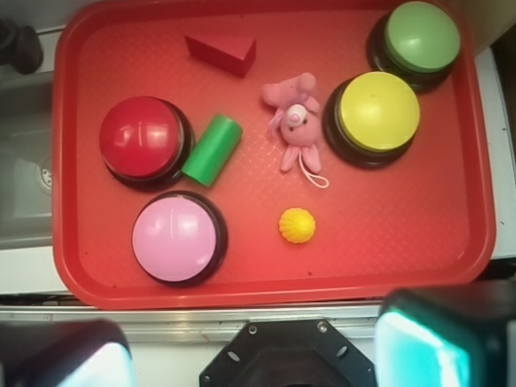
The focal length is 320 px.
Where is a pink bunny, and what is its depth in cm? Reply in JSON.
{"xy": [294, 124], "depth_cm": 27.5}
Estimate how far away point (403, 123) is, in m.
0.272
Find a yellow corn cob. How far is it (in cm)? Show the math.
Position in the image: (297, 225)
Edge pixels: (279, 225), (315, 225)
Size in the image = 315 - 279 = 36 px
True size ≈ 3.2 cm
Depth = focal length × true size / size in the image = 320 × 3.2 / 36 = 28.4 cm
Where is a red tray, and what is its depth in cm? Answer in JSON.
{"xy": [447, 231], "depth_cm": 30.5}
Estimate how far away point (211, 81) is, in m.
0.309
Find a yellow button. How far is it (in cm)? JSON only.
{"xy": [378, 111], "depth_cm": 27.1}
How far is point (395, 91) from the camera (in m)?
0.273
